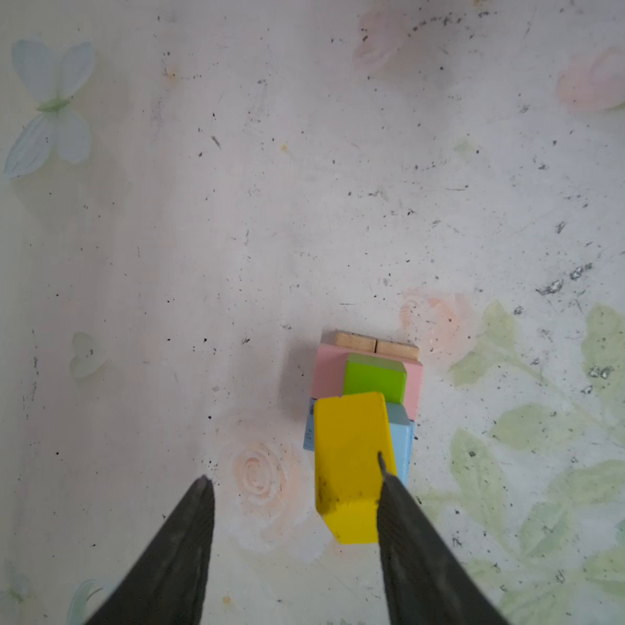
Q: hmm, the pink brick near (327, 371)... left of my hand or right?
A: Right.
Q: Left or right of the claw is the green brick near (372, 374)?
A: Right.
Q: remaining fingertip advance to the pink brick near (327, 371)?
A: Roughly 10 cm.
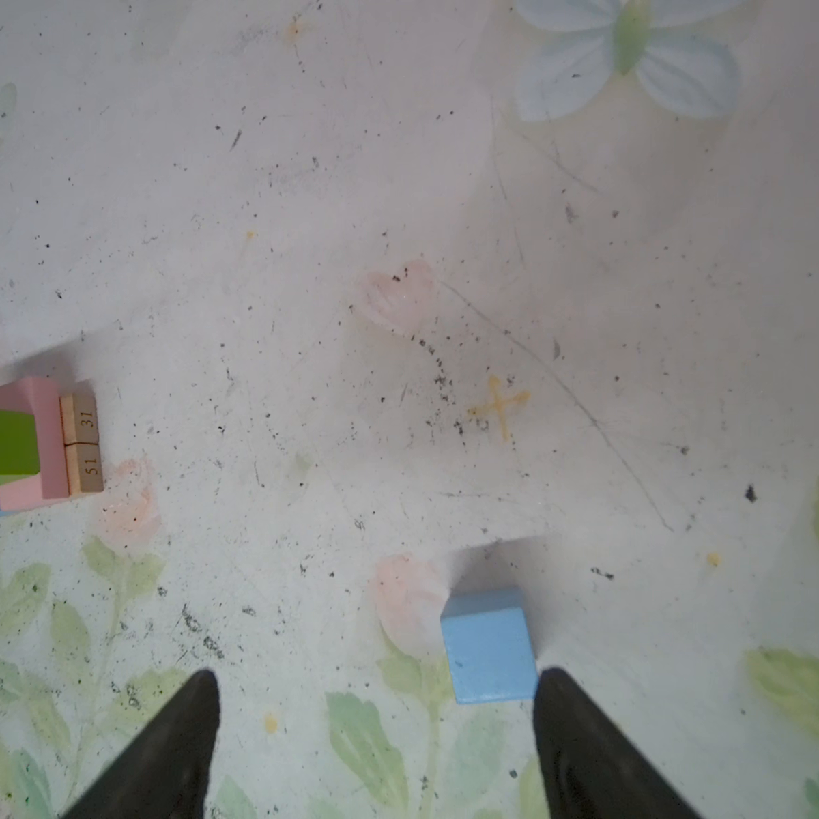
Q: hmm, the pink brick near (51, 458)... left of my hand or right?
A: Left.
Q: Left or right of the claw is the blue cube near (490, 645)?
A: Right.
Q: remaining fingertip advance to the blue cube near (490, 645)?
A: Roughly 5 cm.
